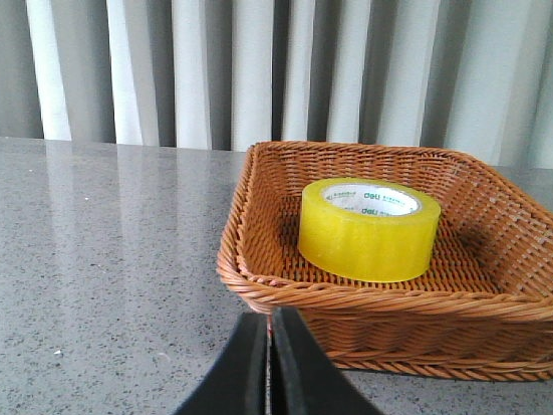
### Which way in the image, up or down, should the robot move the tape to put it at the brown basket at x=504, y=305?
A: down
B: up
A

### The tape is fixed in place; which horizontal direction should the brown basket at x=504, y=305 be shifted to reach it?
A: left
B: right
A

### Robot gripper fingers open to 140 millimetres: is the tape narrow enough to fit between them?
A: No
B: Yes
B

